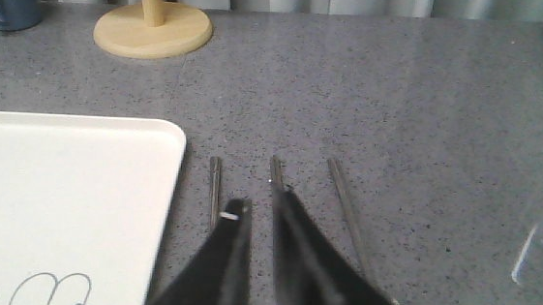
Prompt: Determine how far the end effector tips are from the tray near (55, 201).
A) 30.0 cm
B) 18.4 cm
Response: A)

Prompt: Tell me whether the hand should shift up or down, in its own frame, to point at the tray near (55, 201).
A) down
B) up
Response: A)

